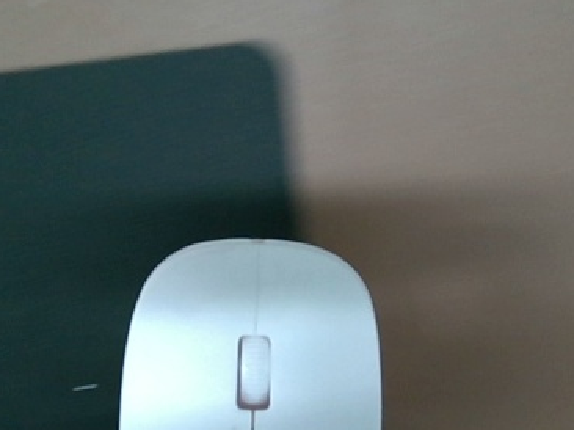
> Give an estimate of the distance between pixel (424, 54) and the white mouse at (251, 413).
11.7 centimeters
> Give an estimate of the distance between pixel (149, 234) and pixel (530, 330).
12.7 centimeters
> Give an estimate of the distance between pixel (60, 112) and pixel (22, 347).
7.9 centimeters
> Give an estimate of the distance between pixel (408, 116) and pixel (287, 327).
8.5 centimeters
